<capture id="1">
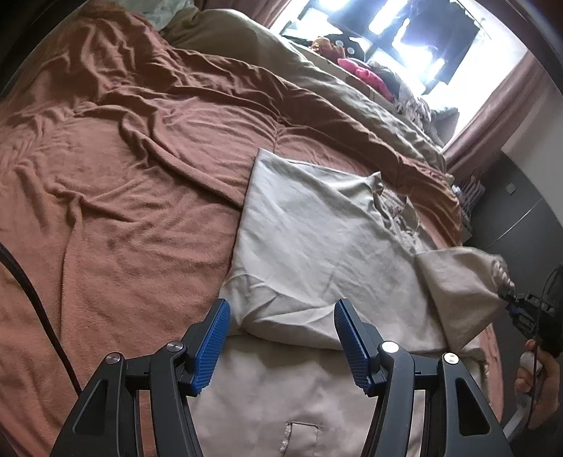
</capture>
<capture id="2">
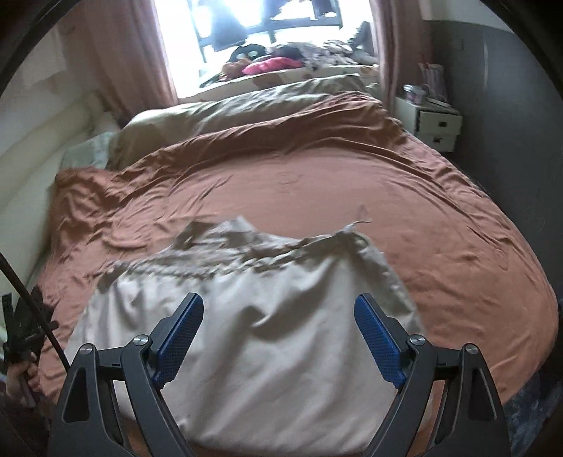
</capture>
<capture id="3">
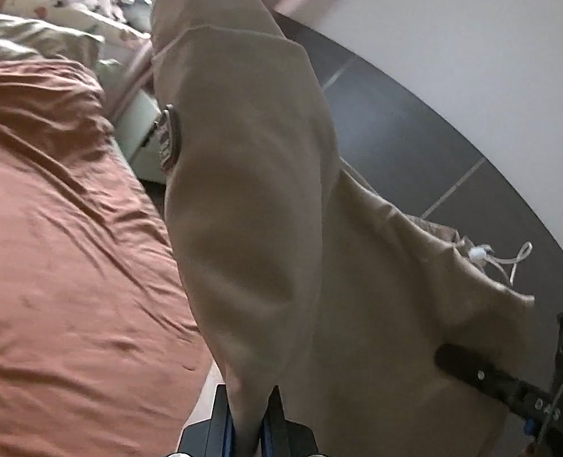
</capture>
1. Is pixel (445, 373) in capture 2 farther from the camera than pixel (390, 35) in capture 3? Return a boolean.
false
